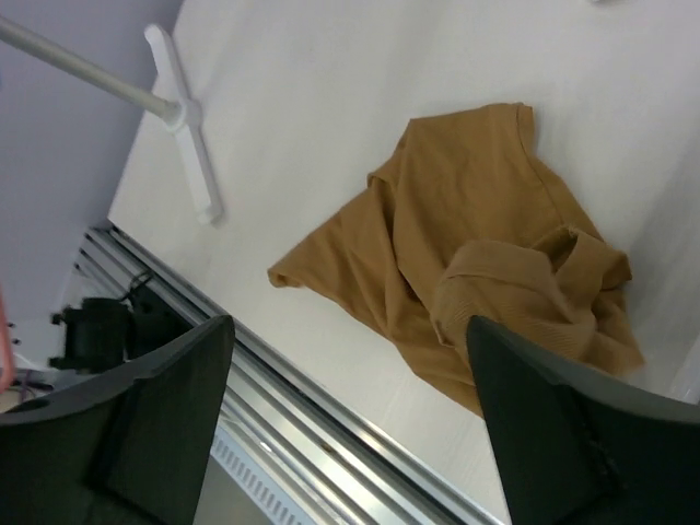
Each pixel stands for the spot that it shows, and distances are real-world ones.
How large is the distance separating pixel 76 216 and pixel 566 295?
77.5 centimetres

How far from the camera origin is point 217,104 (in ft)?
1.981

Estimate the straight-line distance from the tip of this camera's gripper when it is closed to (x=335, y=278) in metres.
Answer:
0.290

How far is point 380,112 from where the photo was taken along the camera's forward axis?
1.493 ft

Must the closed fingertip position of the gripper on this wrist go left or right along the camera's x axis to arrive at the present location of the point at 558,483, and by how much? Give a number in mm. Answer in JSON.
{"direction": "right", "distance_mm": 43}

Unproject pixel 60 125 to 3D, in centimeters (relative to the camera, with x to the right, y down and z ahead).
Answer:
(-45.7, -22.1, 65.9)

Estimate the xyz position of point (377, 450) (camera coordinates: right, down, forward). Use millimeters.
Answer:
(23, 181, 422)

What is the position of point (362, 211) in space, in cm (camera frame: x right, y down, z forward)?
(0.8, -5.3, 40.7)

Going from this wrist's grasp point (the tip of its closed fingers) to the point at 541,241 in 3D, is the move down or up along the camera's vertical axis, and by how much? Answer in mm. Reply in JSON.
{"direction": "up", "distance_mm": 40}

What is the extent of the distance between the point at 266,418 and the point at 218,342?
398 millimetres

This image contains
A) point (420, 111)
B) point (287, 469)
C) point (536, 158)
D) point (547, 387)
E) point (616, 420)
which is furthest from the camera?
point (287, 469)

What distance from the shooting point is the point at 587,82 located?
0.349m

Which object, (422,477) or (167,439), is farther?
(422,477)

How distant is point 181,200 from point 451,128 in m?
0.417

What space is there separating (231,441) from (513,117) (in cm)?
47.1

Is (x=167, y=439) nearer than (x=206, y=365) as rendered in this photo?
Yes

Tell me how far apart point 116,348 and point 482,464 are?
0.416 meters

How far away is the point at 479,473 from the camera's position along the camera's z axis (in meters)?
0.363

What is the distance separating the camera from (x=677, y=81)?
0.317 metres

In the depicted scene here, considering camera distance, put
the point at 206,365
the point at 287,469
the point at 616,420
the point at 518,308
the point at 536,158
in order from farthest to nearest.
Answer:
the point at 287,469
the point at 536,158
the point at 518,308
the point at 206,365
the point at 616,420

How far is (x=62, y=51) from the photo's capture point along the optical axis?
476mm

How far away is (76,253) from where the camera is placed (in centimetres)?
76.2

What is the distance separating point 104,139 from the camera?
0.716 metres

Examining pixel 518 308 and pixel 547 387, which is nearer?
pixel 547 387

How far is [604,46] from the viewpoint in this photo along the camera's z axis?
346 millimetres

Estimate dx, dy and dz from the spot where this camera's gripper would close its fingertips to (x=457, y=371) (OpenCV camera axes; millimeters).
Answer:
(88, 68, 208)

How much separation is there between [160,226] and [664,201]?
0.621 metres
